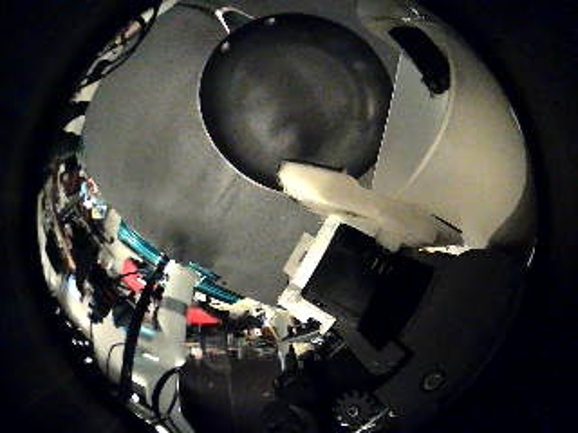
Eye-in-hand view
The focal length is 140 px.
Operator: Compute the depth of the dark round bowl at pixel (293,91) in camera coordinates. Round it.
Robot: About 7 inches from the camera.
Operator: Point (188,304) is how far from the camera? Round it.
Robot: Roughly 14 inches from the viewpoint.
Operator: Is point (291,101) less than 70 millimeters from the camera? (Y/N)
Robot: N
